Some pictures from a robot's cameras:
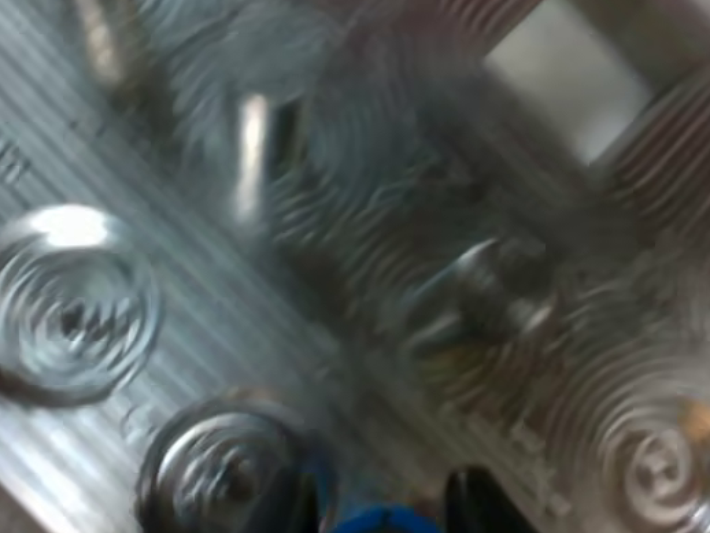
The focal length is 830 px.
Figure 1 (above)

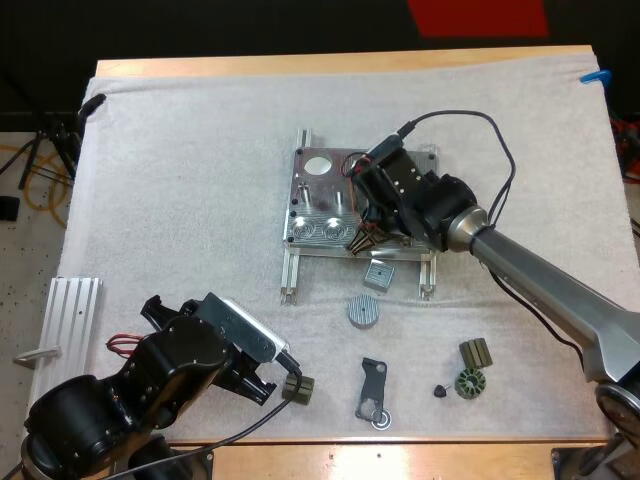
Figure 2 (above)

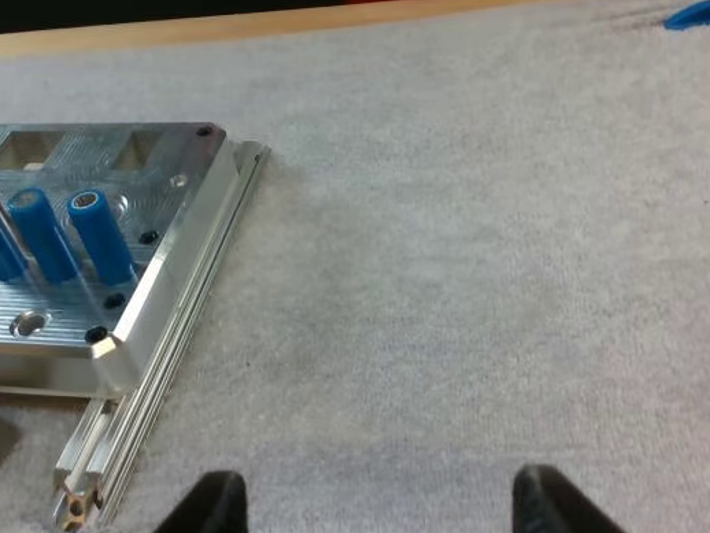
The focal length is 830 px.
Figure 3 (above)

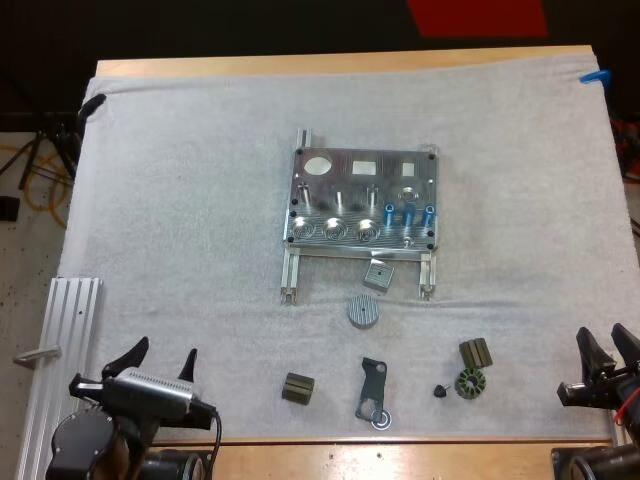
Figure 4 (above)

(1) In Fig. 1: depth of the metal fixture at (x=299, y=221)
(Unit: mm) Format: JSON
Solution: {"result_mm": 180}
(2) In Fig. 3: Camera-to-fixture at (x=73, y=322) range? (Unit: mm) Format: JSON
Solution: {"result_mm": 394}
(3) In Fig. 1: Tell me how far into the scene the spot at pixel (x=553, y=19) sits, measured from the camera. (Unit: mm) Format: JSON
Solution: {"result_mm": 206}
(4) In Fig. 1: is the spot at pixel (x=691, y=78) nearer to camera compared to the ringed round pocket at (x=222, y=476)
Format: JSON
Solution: {"result": false}
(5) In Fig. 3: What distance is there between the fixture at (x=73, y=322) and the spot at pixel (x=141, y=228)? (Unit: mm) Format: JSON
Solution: {"result_mm": 69}
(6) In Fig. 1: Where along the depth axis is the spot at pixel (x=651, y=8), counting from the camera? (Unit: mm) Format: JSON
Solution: {"result_mm": 204}
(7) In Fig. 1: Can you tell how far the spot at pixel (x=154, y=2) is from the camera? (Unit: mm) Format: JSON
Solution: {"result_mm": 183}
